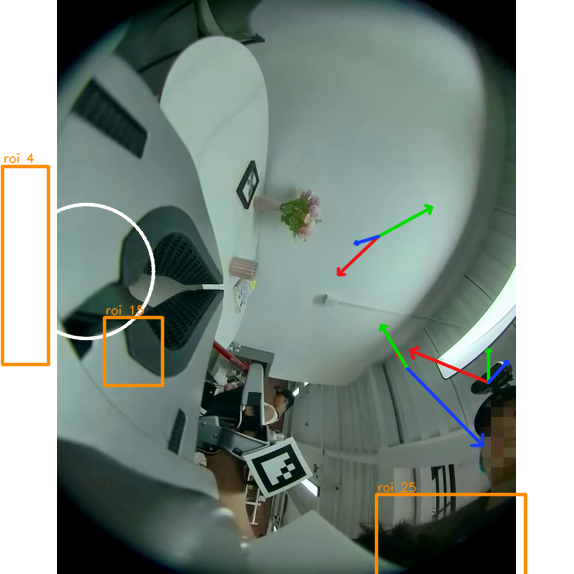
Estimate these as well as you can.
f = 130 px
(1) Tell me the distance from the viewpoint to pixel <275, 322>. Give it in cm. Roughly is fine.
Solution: 129 centimetres.
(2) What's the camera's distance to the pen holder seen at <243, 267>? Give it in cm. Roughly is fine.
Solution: 53 centimetres.
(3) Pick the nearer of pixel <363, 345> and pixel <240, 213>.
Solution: Pixel <240, 213>.
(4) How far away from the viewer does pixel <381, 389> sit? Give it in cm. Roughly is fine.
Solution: 146 centimetres.
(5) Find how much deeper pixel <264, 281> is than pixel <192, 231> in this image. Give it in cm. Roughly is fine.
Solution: 95 centimetres.
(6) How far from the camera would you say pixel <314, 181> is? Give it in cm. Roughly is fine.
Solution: 60 centimetres.
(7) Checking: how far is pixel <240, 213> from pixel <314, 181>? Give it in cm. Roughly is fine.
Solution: 44 centimetres.
